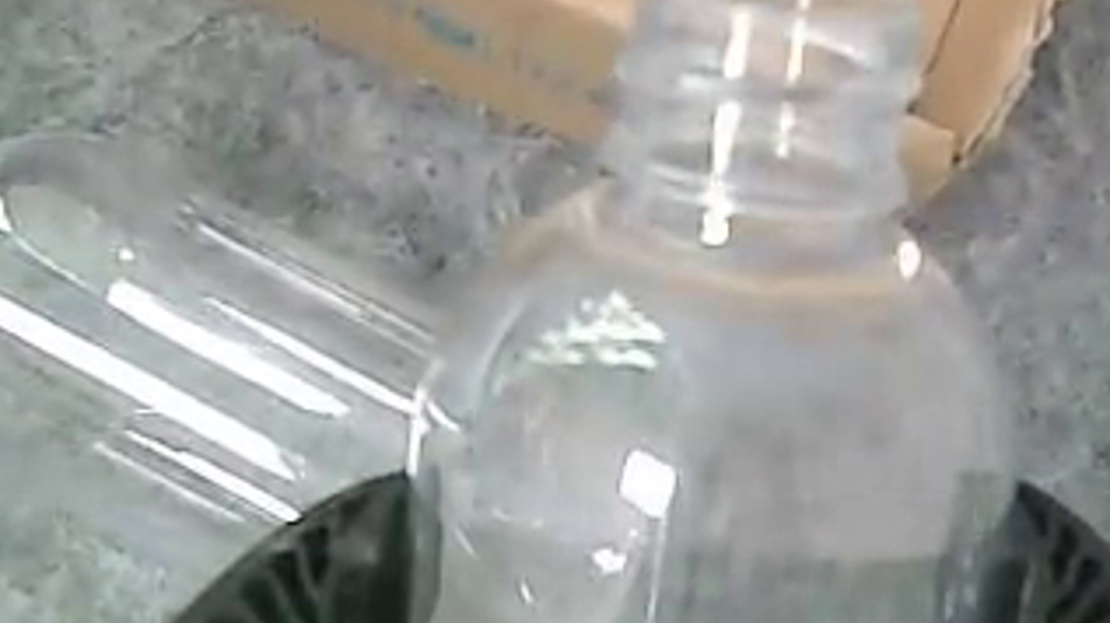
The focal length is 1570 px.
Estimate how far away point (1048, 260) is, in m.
0.24
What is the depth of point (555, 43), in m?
0.20
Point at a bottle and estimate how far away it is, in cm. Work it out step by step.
Position in the image: (712, 470)
Edge pixels: (424, 525), (985, 580)
Size in the image = √((985 − 424)² + (580 − 525)²) = 564 px
Physical size ≈ 4.7 cm
Distance = focal length × physical size / size in the image = 1570 × 4.7 / 564 = 13.1 cm
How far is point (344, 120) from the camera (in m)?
0.24
